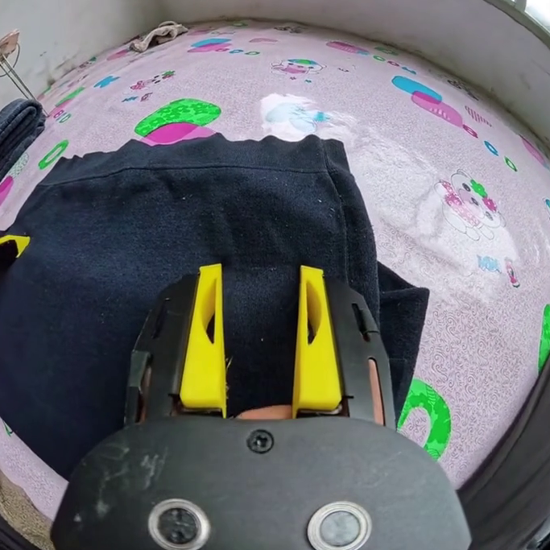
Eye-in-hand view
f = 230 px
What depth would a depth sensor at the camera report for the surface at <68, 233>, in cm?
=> Somewhere near 39.5 cm.
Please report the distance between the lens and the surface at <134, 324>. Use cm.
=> The depth is 31.7 cm.
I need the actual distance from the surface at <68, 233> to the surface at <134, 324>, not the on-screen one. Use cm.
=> About 32.7 cm.
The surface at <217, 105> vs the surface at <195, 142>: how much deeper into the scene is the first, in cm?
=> My estimate is 13.5 cm.
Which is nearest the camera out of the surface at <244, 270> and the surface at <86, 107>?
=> The surface at <244, 270>.
